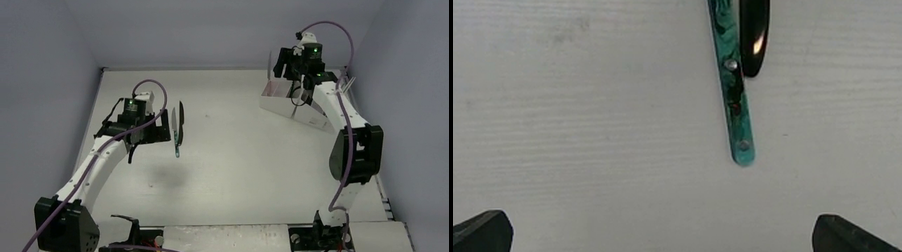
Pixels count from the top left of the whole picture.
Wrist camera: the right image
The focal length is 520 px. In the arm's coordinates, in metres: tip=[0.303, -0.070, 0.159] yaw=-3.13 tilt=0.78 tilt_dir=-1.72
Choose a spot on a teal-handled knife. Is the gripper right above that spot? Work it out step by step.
Teal-handled knife: at (727, 65)
Spot straight below the gripper: (631, 165)
Offset right in the picture ≈ 0.052 m
Offset up in the picture ≈ 0.056 m
Picture right, in the arm's axes = (cos(yaw), sin(yaw)) = (cos(-3.13), sin(-3.13)) = (-1.000, -0.012)
Picture up, in the arm's axes = (-sin(yaw), cos(yaw)) = (0.012, -1.000)
Move = offset right × picture right + offset up × picture up = 0.052 × (-1.000, -0.012) + 0.056 × (0.012, -1.000) = (-0.051, -0.057) m
New position = tip + move = (0.303, -0.070) + (-0.051, -0.057) = (0.252, -0.127) m
Distance to move = √((-0.051)² + (-0.057)²) = 0.076 m
Lined up (within 0.02 m)? 0.076 ≥ 0.02, so no
